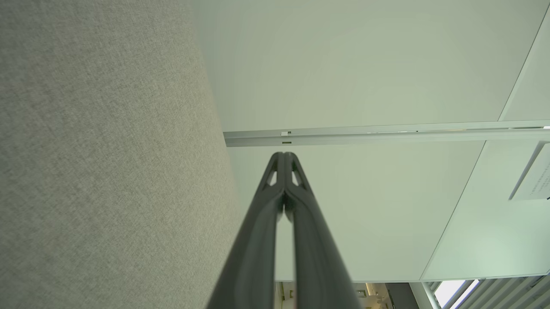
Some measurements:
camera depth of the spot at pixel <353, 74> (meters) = 0.633
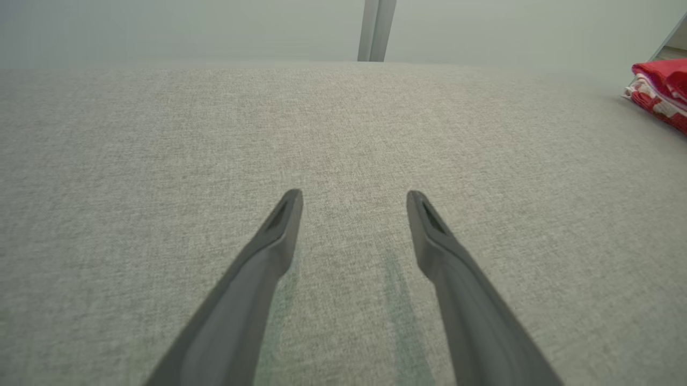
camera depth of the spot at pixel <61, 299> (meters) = 0.095
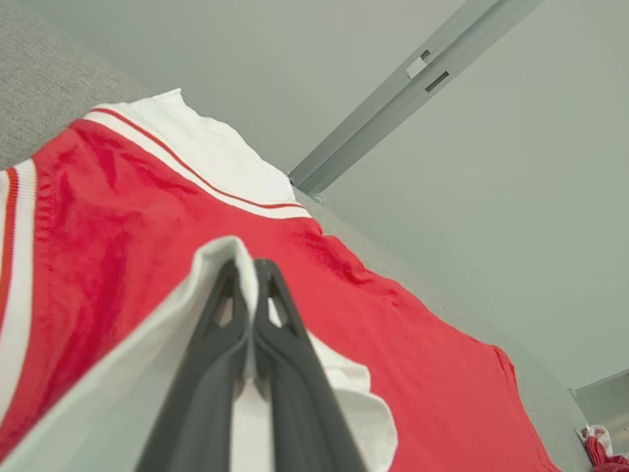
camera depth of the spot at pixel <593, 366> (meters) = 1.197
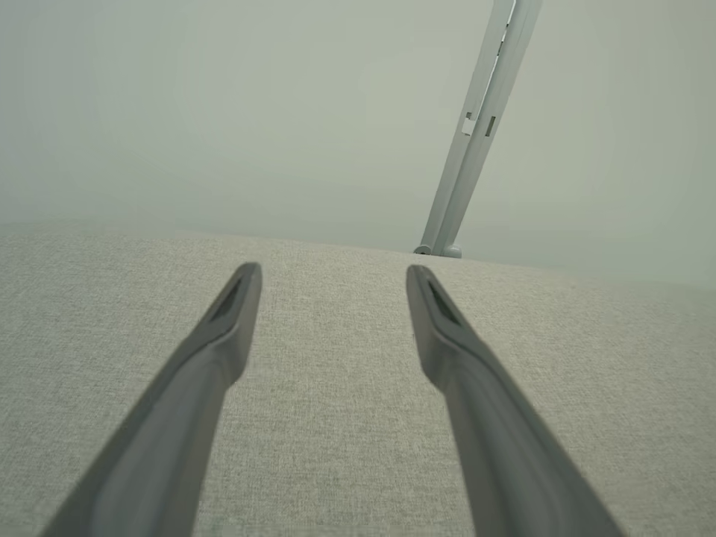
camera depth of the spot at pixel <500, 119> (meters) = 0.658
